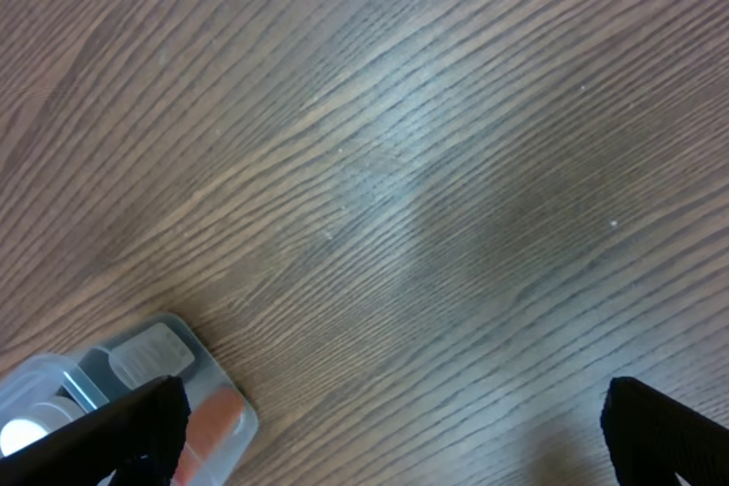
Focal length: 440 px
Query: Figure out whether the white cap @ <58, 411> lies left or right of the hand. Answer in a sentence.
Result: Aligning the TCP with the white cap @ <58, 411> requires a shift to the left.
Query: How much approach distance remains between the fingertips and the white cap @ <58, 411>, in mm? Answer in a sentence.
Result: For the fingertips to be even with the white cap @ <58, 411>, the arm must advance 89 mm.
